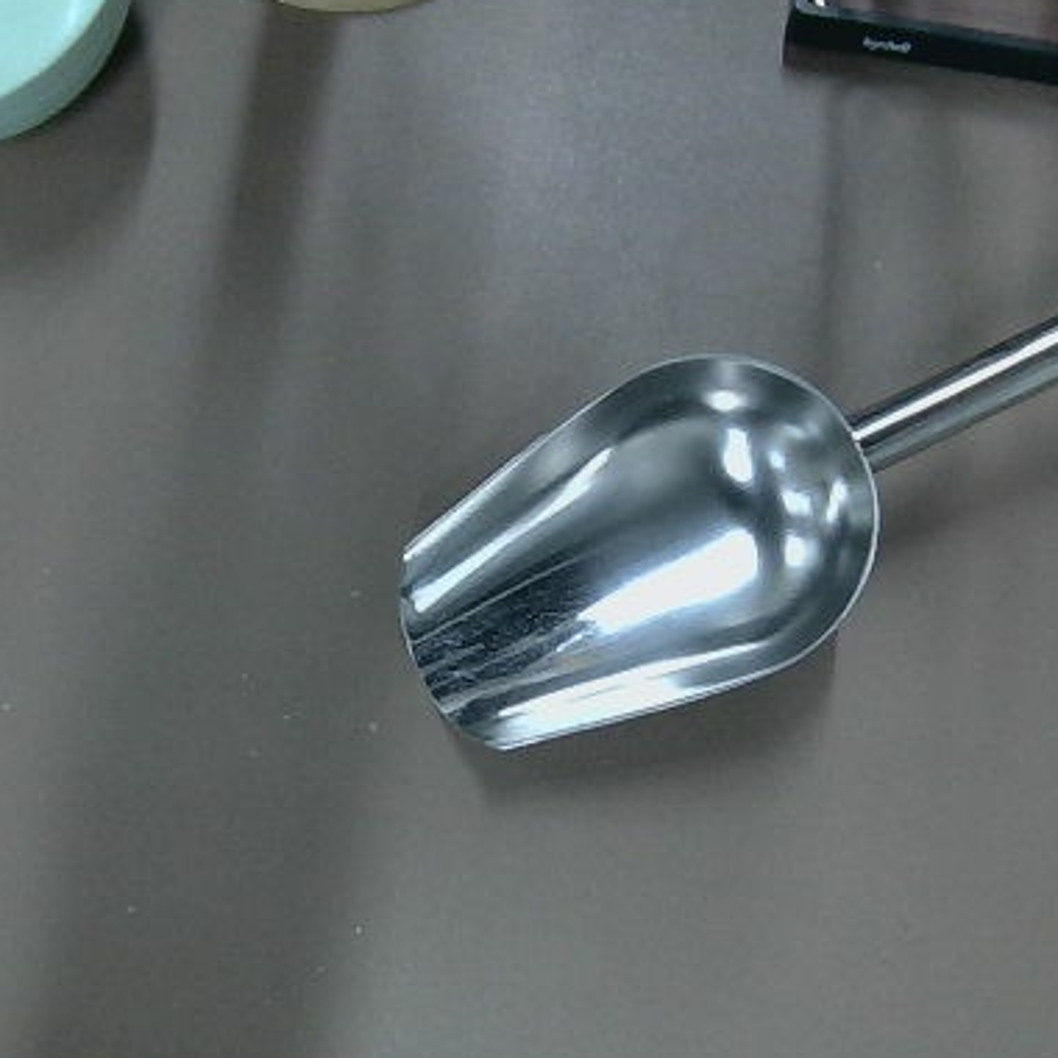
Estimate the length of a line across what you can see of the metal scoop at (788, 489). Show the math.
Actual size ≈ 8.2 cm
Endpoints: (723, 358), (848, 607)
Apparent size = sqrt((848 - 723)^2 + (607 - 358)^2) = 279 px
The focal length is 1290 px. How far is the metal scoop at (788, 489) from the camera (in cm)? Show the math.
Distance = focal length * actual size / apparent size = 1290 * 8.2 / 279 = 37.9 cm
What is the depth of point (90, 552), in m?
0.41
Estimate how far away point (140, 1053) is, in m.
0.39
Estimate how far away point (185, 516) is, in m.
0.41
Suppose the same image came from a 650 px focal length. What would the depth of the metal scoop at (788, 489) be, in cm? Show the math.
Distance = focal length * actual size / apparent size = 650 * 8.2 / 279 = 19.1 cm
